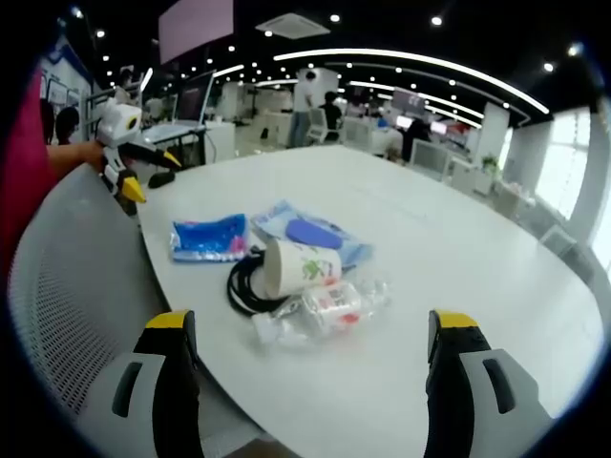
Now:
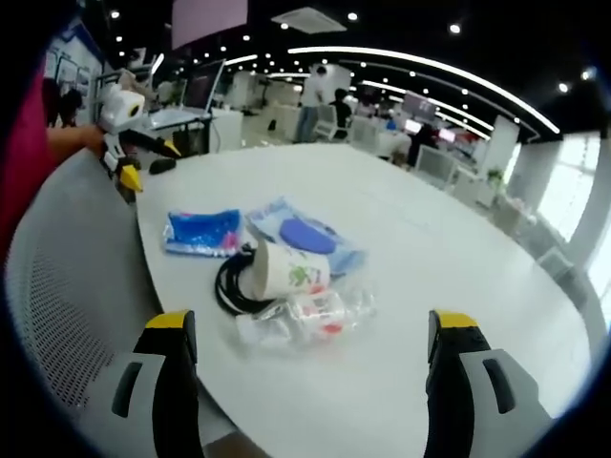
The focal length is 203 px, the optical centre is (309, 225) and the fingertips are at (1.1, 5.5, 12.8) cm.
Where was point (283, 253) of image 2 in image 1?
[294, 249]
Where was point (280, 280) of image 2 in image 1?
[293, 275]
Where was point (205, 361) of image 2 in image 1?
[223, 363]
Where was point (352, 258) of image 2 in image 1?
[360, 251]
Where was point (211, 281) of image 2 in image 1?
[223, 285]
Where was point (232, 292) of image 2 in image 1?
[245, 293]
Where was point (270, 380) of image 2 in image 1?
[291, 376]
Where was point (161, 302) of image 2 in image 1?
[172, 308]
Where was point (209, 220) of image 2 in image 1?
[215, 227]
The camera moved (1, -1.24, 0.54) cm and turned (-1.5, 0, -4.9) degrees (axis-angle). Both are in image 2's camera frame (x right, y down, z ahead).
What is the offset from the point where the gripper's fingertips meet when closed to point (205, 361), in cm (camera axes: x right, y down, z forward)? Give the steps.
Same point in image 1: (223, 363)
Lens distortion: too large to triangulate
Depth: about 16.4 cm
Right of the camera: about -11.4 cm
Down from the camera: about 14.9 cm
Offset = (right, down, depth) - fingertips = (-11.4, 14.9, 16.4) - (1.1, 5.5, 12.8) = (-12.5, 9.4, 3.6) cm
Is that point where the fingertips would close? no
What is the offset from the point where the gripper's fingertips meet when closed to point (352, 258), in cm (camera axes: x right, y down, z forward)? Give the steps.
Same point in image 1: (360, 251)
Lens distortion: small
Corrected for the turn = (360, 251) rotated by (1.5, 0, 4.9) degrees = (358, 250)
Parallax in y = 250 - 258 = -8 px, too small to triangulate
Depth: about 32.1 cm
Right of the camera: about 7.0 cm
Down from the camera: about 5.3 cm
Offset = (right, down, depth) - fingertips = (7.0, 5.3, 32.1) - (1.1, 5.5, 12.8) = (5.9, -0.2, 19.3) cm
Is that point where the fingertips would close? no
